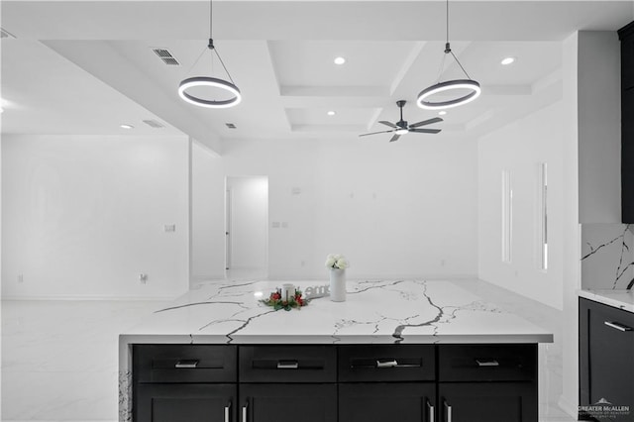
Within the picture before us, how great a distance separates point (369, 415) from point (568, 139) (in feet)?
8.18

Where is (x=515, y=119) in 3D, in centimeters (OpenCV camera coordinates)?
(333, -153, 559)

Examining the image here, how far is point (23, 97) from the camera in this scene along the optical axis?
12.1 ft

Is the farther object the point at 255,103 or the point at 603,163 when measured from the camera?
the point at 255,103

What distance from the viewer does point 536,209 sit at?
5.24 metres

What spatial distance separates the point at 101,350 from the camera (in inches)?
137

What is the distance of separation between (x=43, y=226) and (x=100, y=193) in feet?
3.44

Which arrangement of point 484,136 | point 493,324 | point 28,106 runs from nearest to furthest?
point 493,324
point 28,106
point 484,136

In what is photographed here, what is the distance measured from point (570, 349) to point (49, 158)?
281 inches

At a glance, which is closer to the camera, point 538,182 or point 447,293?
point 447,293

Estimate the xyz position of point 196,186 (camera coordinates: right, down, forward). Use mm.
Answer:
(-2532, -510, 7016)

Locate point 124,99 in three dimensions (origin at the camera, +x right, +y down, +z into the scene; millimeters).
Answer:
(-2110, -1220, 3652)

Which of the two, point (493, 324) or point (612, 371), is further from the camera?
point (612, 371)

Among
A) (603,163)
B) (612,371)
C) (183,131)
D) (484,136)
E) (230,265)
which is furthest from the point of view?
(230,265)

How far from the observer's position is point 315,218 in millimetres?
7059

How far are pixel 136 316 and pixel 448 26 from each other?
494cm

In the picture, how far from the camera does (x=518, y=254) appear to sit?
565 centimetres

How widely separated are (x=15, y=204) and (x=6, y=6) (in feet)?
14.9

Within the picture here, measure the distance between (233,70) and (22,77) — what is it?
195 cm

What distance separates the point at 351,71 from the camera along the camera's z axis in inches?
158

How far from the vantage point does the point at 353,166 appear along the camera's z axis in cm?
709

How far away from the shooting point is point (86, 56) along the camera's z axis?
2.93m

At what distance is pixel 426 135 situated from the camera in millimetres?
6688
